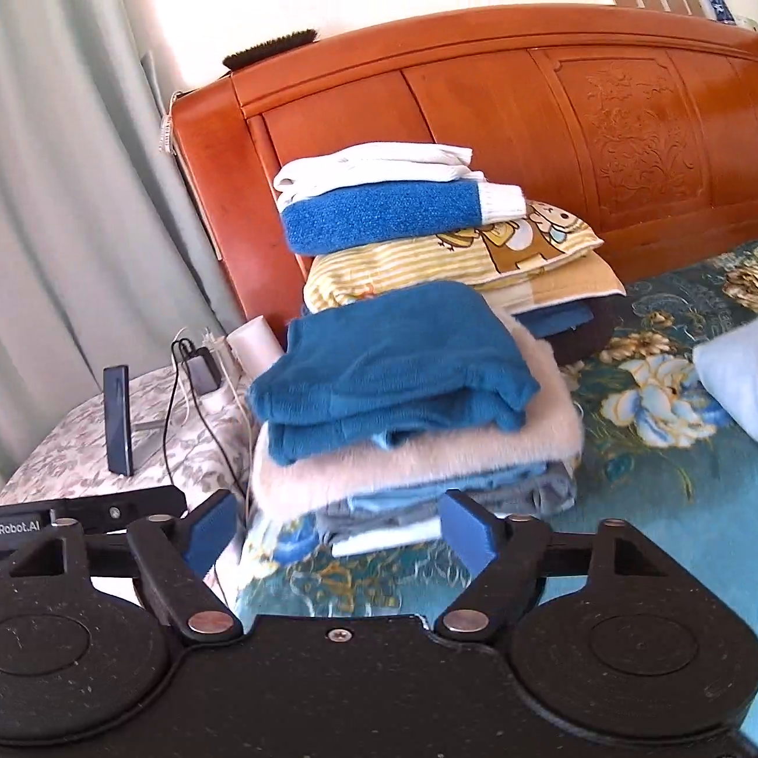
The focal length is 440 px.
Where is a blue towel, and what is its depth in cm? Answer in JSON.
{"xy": [398, 364], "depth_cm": 34.0}
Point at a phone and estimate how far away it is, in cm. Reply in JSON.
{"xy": [116, 375], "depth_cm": 56.7}
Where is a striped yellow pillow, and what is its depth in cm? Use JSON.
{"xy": [511, 251], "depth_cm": 49.1}
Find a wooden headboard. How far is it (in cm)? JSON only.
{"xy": [657, 127], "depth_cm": 59.3}
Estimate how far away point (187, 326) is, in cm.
96.1
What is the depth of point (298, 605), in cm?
38.6
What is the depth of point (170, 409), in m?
0.697
